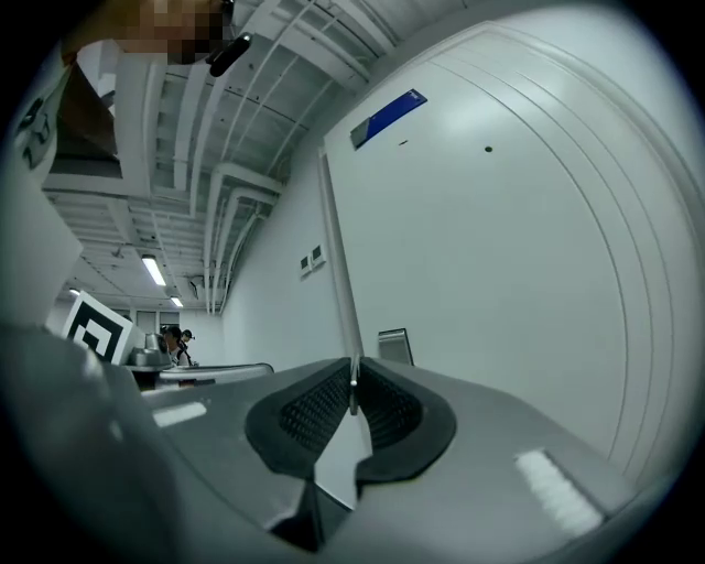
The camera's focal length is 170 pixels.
Prompt: How much is the distance from the point at (317, 151) to the spot located at (396, 344), in cm?
Response: About 98.1cm.

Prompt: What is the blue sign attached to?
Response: The white door

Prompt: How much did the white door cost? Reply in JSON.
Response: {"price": null, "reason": "can't tell from the photo"}

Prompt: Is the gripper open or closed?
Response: Closed, or nearly so

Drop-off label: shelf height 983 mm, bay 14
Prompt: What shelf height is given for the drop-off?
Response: 983 mm

